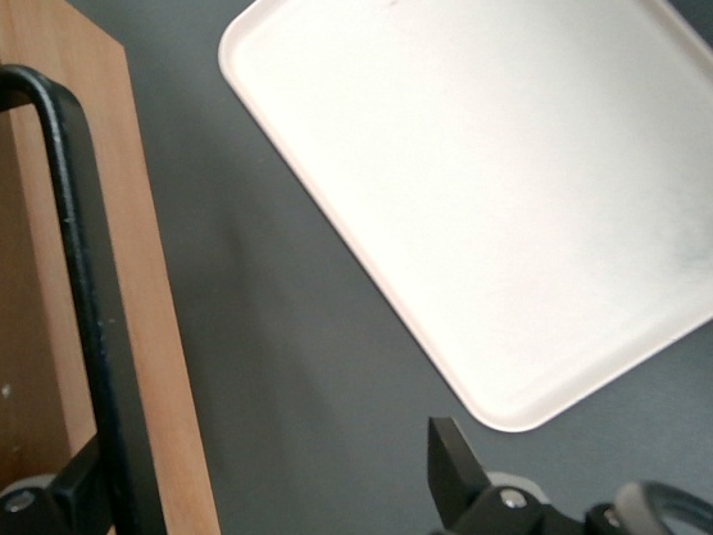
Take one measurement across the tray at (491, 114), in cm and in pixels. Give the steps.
Physical size ≈ 25.9 cm
Edges: (353, 250), (676, 14)
Apparent size = sqrt((676 - 353)^2 + (250 - 14)^2) = 400 px
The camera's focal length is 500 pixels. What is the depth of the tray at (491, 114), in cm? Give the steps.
Depth = focal length * physical size / apparent size = 500 * 25.9 / 400 = 32.4 cm
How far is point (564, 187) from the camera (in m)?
0.333
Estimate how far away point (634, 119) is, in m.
0.323
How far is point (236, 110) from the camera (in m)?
0.386
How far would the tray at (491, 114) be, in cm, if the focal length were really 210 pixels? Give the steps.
Depth = focal length * physical size / apparent size = 210 * 25.9 / 400 = 13.6 cm
